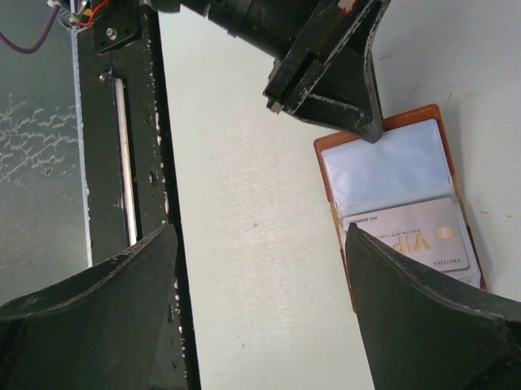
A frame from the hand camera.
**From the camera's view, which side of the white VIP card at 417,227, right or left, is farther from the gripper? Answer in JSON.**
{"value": "right"}

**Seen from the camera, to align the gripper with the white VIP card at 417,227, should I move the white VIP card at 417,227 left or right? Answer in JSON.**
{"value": "left"}

